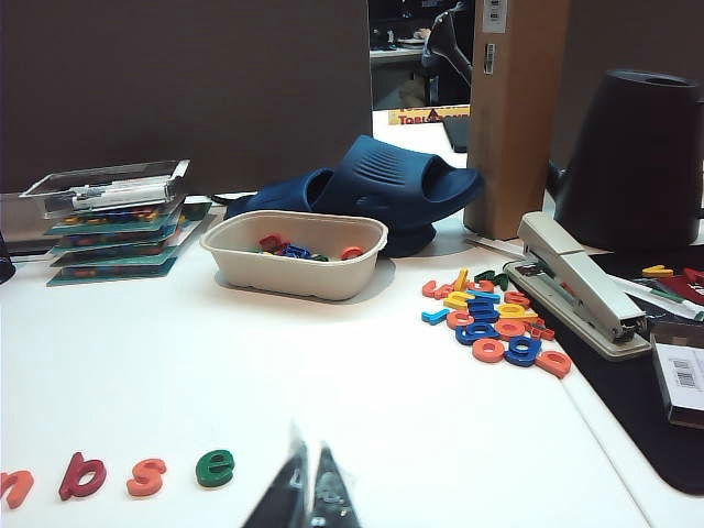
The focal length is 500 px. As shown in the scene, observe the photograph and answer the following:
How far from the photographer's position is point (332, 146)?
71.1cm

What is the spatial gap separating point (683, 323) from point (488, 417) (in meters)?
0.183

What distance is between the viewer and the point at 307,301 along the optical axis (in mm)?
481

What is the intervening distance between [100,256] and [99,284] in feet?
0.132

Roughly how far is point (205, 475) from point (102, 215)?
1.331ft

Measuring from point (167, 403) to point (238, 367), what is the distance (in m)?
0.057

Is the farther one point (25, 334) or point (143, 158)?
point (143, 158)

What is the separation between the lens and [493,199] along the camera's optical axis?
0.561 metres

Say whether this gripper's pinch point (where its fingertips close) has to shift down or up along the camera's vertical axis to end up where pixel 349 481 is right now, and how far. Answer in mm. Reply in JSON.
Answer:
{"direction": "down", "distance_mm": 90}

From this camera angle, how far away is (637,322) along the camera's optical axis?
0.371 meters

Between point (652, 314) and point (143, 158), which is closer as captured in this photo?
point (652, 314)

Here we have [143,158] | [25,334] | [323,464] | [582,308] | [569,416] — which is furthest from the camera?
[143,158]

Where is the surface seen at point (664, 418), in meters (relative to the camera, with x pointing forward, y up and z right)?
(0.319, -0.099, 0.195)

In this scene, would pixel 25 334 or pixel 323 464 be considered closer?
pixel 323 464

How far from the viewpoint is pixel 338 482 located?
0.292 meters

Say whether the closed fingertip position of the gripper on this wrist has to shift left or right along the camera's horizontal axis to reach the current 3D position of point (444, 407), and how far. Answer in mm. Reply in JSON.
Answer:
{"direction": "right", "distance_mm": 68}

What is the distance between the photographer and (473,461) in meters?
0.300

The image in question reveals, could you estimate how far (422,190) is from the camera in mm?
524

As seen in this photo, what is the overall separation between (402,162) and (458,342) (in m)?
0.227

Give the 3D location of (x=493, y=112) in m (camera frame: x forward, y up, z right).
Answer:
(0.530, 0.158, 0.143)

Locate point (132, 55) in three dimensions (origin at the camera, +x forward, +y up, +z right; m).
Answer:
(0.638, 0.263, -0.287)

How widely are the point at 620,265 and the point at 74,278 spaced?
582 millimetres

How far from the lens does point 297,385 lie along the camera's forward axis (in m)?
0.372

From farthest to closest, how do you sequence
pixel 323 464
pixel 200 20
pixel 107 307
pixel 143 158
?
pixel 143 158 → pixel 200 20 → pixel 107 307 → pixel 323 464

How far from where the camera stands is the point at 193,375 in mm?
391

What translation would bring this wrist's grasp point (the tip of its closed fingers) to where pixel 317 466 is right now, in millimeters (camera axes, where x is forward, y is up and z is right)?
(207, -86, -16)

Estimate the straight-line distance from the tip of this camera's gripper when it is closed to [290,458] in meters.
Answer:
0.233
